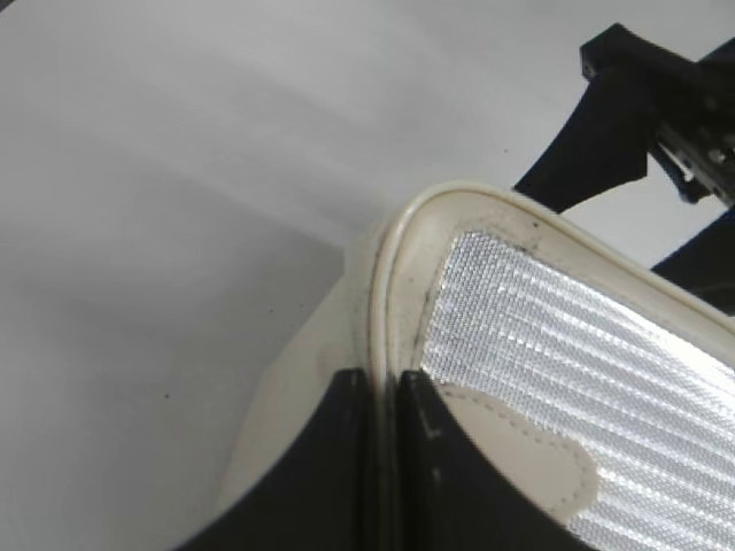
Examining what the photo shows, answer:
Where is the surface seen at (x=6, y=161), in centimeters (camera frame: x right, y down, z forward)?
(-16.1, -4.3, 25.4)

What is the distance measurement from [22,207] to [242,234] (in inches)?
3.70

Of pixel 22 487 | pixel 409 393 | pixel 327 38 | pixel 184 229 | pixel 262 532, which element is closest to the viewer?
pixel 262 532

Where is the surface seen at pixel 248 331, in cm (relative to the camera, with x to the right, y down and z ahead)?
(-5.4, 3.3, 25.5)

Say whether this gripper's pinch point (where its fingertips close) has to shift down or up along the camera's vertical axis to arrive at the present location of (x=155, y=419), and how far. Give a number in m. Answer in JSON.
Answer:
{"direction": "down", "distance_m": 0.034}

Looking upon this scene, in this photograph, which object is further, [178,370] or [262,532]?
[178,370]

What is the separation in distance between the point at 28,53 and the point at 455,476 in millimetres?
299

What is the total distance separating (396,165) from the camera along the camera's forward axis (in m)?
0.322

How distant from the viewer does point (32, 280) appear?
236mm

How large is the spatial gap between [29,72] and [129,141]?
2.28 inches

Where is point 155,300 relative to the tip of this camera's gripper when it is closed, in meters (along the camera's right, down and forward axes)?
(-0.095, -0.013, 0.127)

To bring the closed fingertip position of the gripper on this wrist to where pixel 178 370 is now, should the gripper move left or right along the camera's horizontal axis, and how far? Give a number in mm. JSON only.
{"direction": "left", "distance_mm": 82}

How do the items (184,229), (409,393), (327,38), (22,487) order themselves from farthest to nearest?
(327,38)
(184,229)
(22,487)
(409,393)

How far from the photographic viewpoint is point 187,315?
24.9 centimetres

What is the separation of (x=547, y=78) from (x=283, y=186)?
0.719 feet

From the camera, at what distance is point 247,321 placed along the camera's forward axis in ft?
0.840

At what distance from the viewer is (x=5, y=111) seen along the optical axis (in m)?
0.264

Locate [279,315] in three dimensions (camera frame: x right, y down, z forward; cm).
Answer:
(-4.1, 2.7, 26.3)

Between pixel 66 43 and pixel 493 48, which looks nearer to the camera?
pixel 66 43

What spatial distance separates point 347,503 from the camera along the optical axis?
0.073 meters

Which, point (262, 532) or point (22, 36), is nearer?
point (262, 532)

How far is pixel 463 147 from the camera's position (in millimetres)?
345

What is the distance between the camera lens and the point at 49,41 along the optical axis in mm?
286

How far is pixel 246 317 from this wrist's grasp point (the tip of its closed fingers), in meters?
0.148

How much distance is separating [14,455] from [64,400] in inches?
0.96

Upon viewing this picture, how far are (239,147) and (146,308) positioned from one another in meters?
0.097

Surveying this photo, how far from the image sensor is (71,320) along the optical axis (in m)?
0.234
